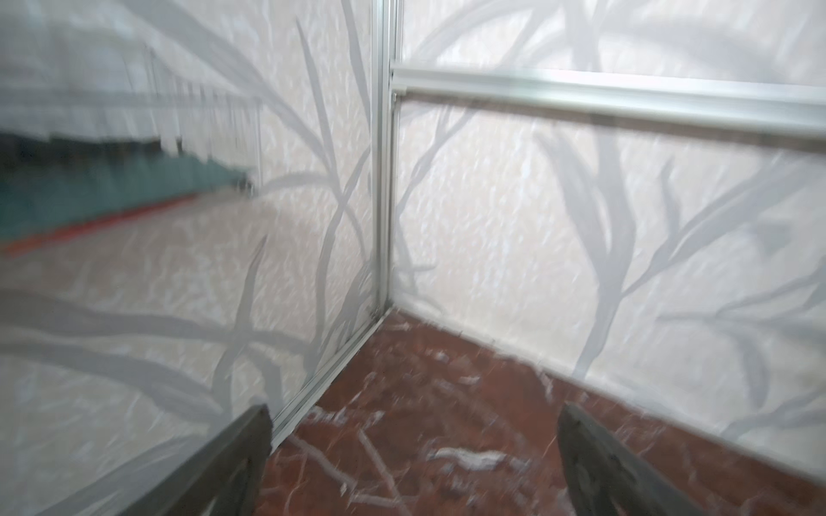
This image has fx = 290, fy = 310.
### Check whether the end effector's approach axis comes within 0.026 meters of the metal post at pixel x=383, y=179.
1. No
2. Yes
1. No

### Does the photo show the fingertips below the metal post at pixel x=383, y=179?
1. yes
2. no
1. yes

